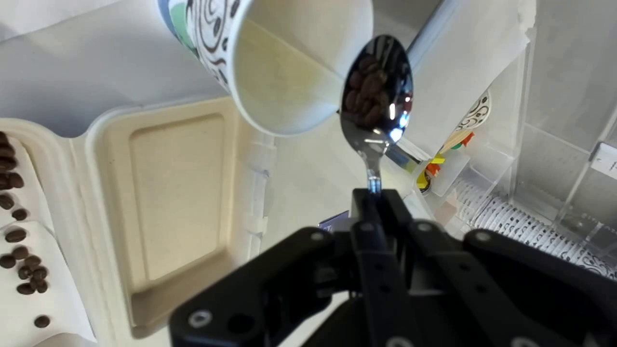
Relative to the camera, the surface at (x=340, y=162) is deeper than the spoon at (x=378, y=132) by 12 inches.
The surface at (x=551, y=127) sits 20 inches from the camera.
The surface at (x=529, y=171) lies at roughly 27 inches from the camera.
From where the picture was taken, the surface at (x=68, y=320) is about 12 inches away.
